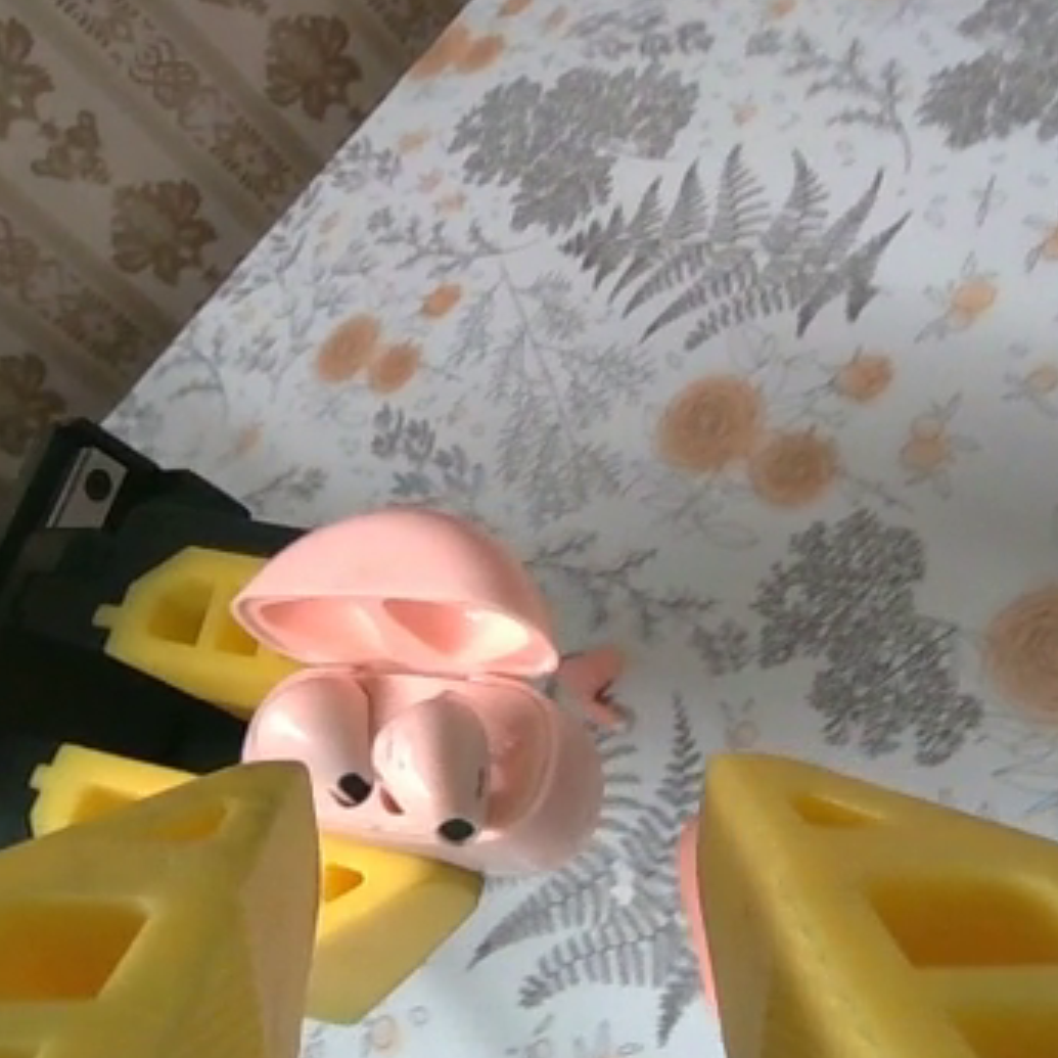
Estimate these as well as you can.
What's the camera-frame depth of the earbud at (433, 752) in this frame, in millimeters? Its depth is about 141 millimeters.
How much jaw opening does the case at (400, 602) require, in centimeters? I'd put it at 3.7 centimeters.
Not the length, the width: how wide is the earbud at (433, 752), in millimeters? 14 millimeters wide.
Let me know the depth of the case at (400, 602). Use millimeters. 155 millimeters from the camera.
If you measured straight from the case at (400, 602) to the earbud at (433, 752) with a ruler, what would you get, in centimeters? Around 2.1 centimeters, point to point.
